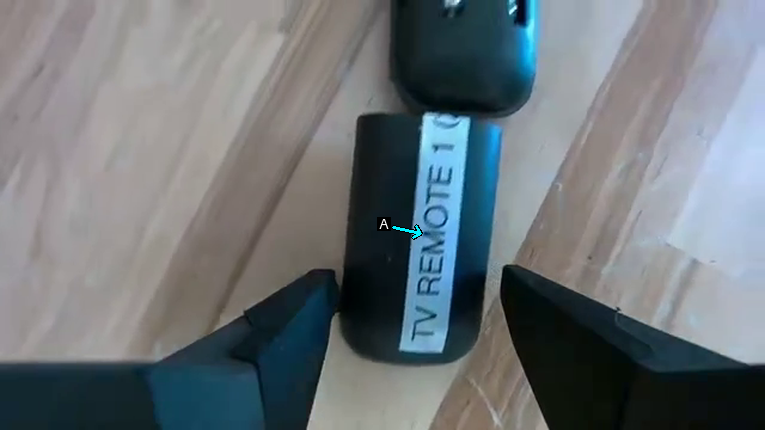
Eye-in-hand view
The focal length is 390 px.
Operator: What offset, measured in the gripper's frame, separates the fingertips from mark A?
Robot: For the tool tip to get to mark A, move it 0.1 in left, 0.8 in up and 0.4 in back.
